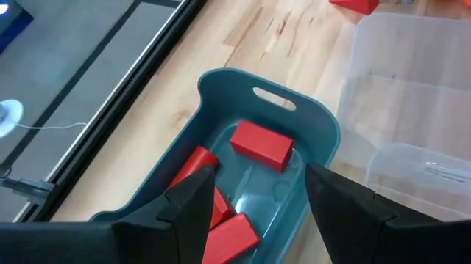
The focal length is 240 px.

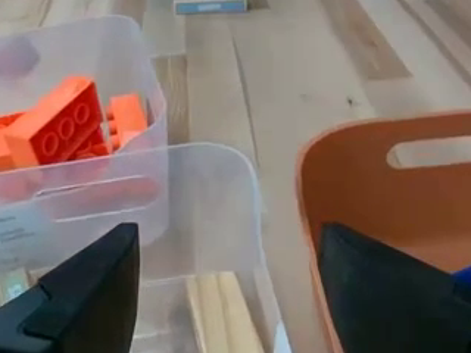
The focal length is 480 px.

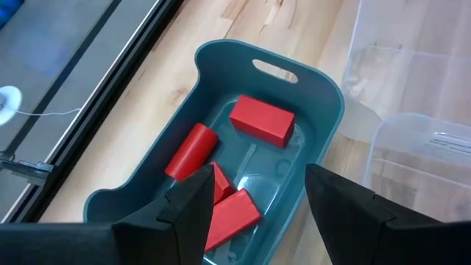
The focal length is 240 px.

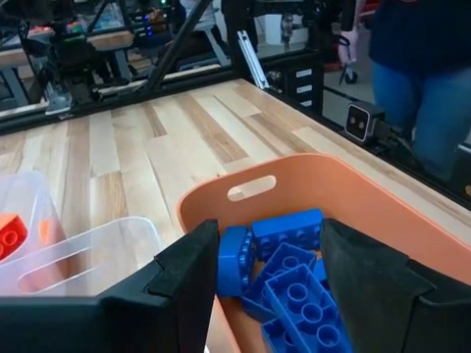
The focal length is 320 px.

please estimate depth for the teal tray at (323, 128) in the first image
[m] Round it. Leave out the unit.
0.21

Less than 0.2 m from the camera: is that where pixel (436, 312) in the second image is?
Yes

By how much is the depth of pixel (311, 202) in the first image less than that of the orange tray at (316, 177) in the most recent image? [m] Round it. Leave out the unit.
0.19

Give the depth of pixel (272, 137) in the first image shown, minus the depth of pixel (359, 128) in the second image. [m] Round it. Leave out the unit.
0.04

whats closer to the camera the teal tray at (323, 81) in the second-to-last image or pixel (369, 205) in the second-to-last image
pixel (369, 205) in the second-to-last image

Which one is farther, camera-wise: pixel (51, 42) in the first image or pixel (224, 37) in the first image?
pixel (51, 42) in the first image

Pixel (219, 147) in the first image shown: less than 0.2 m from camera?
No

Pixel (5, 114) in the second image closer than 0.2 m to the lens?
No

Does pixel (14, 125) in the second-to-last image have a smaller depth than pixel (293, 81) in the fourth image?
No

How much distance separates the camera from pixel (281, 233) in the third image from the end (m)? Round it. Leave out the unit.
0.27

